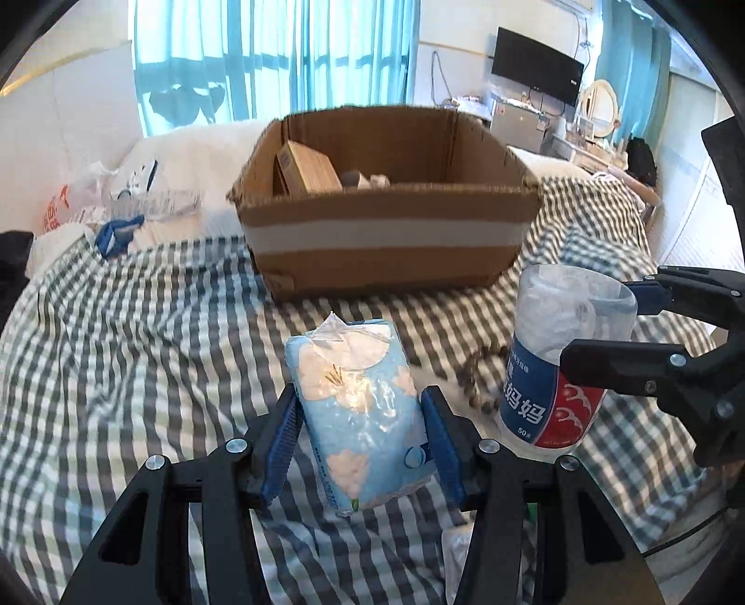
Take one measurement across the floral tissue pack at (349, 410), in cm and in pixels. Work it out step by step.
Actual span ≈ 4.4 cm
Endpoints: (306, 423), (416, 391)
Apparent span = √((416 − 306)² + (423 − 391)²) = 115 px
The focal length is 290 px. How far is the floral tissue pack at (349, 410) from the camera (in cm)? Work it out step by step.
Distance = focal length × actual span / apparent span = 290 × 4.4 / 115 = 11.1 cm
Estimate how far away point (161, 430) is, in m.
0.135
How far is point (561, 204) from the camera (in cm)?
37.8
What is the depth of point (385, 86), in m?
1.624
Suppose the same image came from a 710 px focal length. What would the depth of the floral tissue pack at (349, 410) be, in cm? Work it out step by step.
Distance = focal length × actual span / apparent span = 710 × 4.4 / 115 = 27.2 cm
